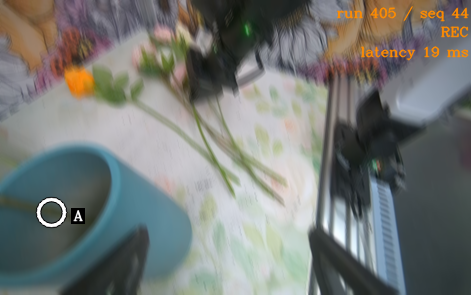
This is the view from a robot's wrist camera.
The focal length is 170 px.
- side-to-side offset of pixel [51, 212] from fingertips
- 11 cm to the left
